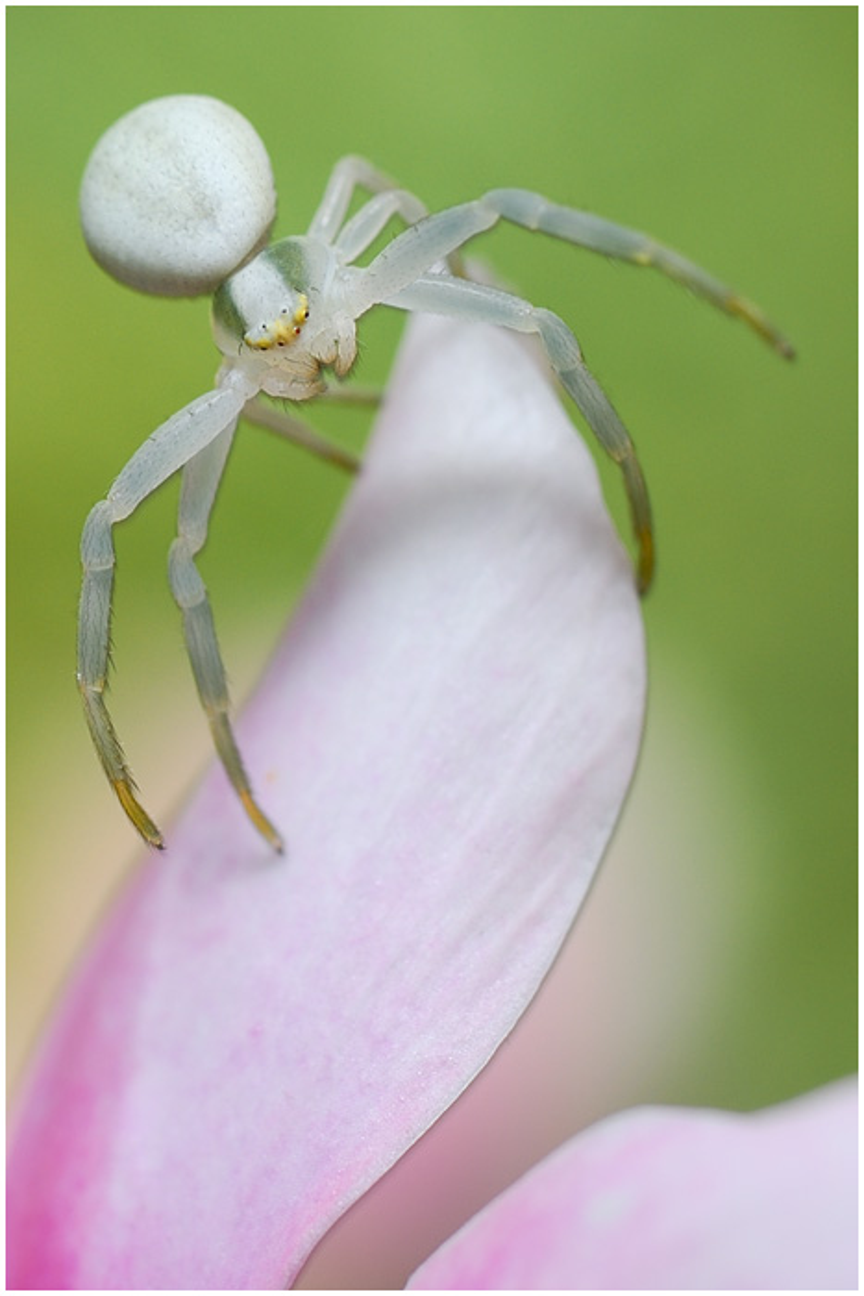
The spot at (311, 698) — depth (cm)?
Roughly 5.3cm.

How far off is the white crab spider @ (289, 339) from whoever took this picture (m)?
It's 0.059m away.

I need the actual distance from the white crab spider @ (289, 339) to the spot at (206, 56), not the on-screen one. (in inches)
Roughly 0.7in.

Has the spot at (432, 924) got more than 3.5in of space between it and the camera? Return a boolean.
false

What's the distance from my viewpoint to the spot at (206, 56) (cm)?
7.3cm from the camera.

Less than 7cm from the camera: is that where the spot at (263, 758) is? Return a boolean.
true

